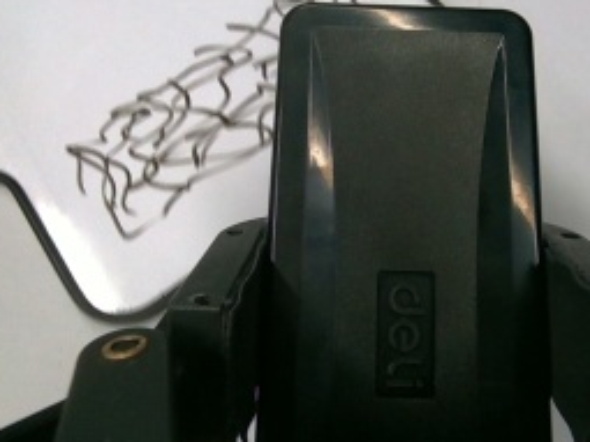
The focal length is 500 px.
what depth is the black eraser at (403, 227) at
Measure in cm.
7.6 centimeters
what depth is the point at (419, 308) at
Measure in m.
0.073 meters
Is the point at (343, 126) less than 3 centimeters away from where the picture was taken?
no
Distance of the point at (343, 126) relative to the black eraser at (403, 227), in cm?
1.9 centimeters
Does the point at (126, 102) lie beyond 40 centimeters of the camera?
no
